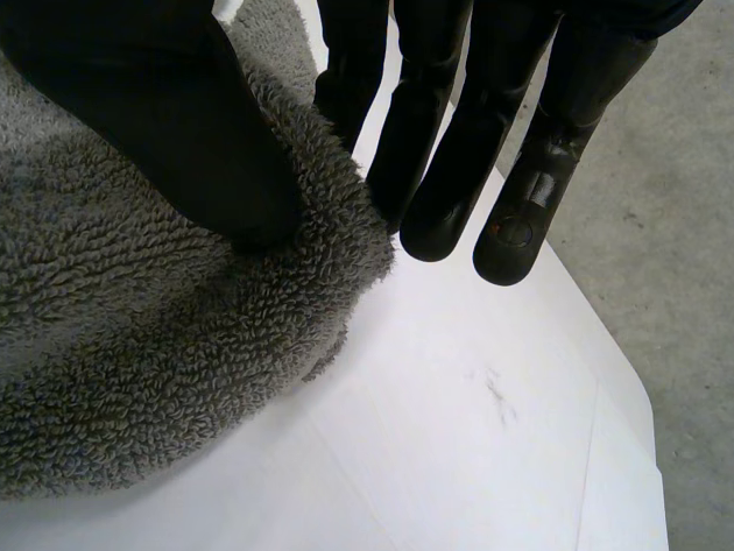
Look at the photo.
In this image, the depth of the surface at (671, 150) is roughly 56.2 centimeters.
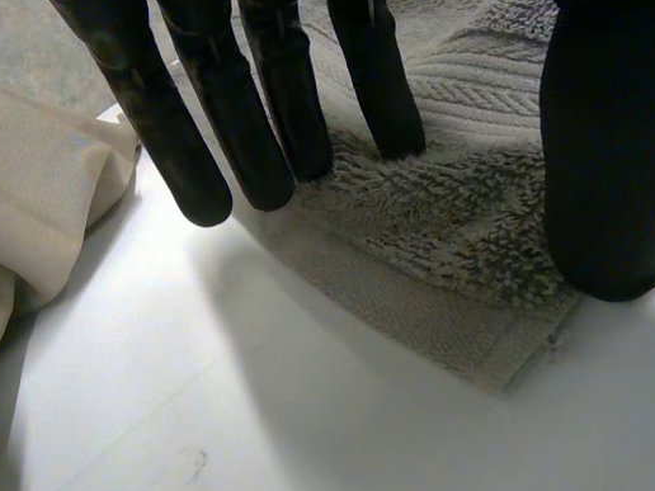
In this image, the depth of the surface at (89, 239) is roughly 23.9 centimeters.
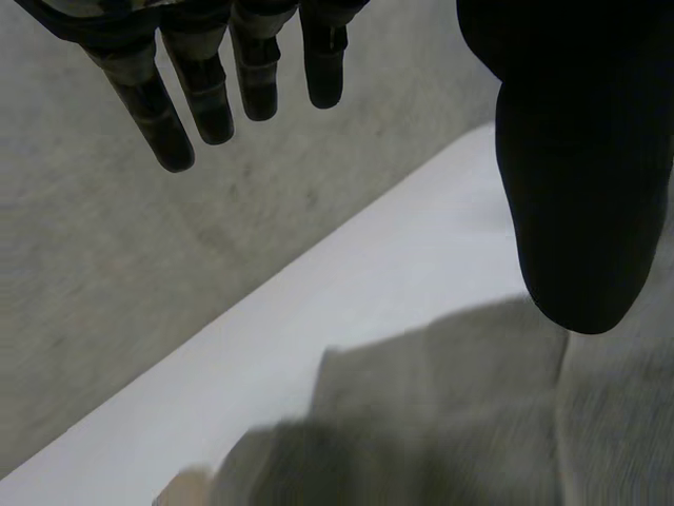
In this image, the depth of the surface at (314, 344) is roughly 41.7 centimeters.
